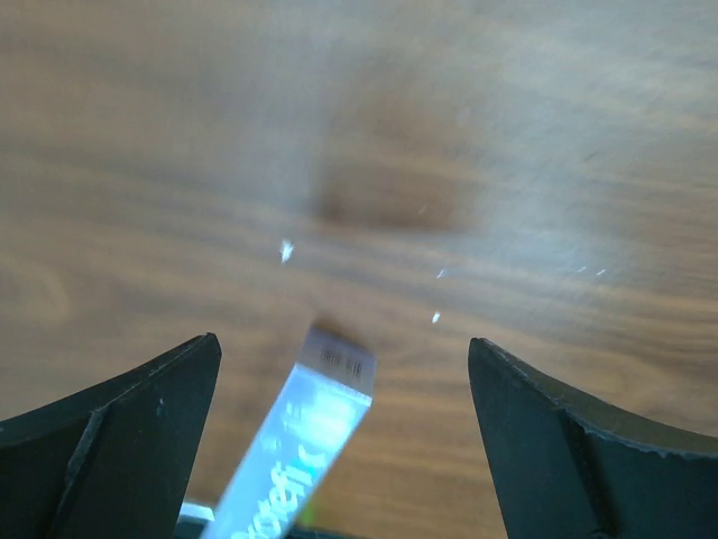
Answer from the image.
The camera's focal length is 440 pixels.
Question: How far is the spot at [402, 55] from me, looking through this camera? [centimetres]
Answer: 18.8

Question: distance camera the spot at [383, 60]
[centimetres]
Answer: 18.9

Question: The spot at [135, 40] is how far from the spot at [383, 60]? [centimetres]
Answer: 11.3

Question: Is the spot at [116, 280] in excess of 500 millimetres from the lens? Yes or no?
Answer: No

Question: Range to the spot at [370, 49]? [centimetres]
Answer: 18.8

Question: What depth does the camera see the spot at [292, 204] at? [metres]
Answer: 0.220

